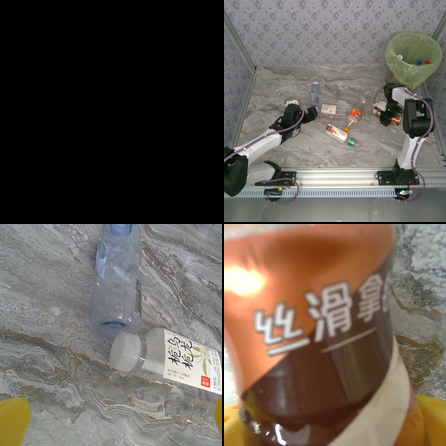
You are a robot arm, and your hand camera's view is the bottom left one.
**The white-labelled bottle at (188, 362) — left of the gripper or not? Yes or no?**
no

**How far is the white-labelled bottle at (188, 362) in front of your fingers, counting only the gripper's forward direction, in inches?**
3.9 inches

